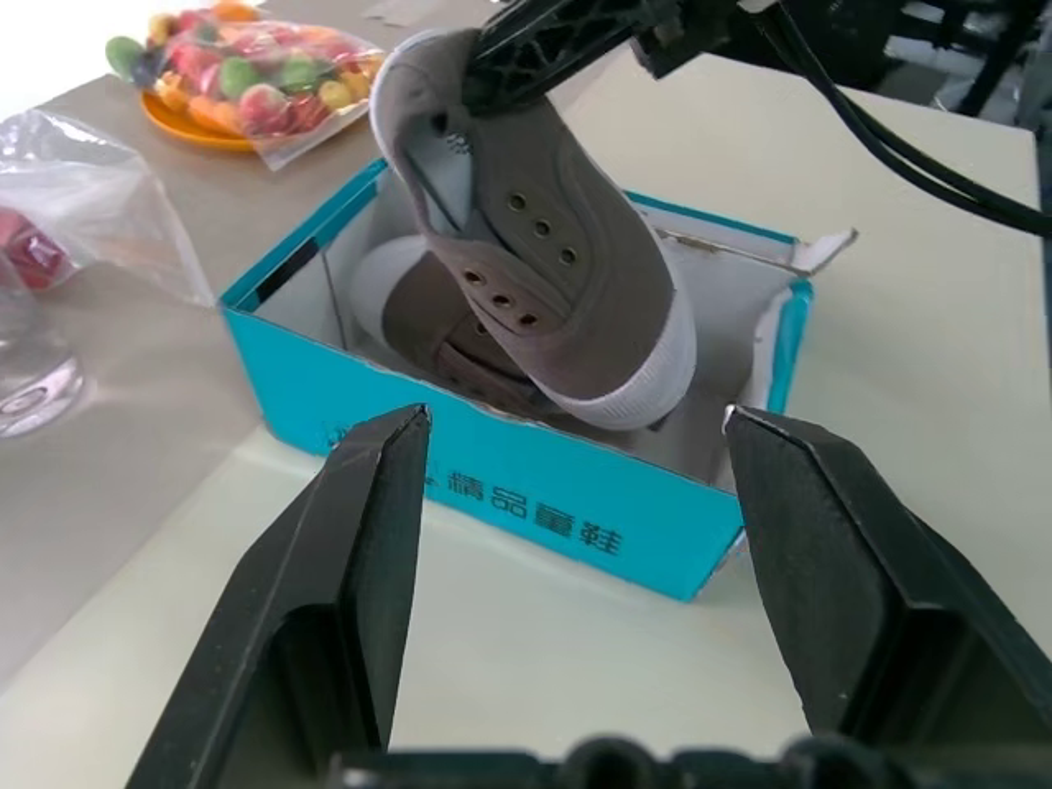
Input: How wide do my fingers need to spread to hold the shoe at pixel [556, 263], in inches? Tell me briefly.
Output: From the image, the width of the shoe at pixel [556, 263] is estimated at 2 inches.
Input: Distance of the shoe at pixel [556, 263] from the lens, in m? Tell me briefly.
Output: From the viewpoint of this photo, the shoe at pixel [556, 263] is 0.20 meters away.
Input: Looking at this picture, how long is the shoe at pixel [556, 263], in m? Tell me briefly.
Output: The real-world length of the shoe at pixel [556, 263] comes to approximately 0.15 meters.
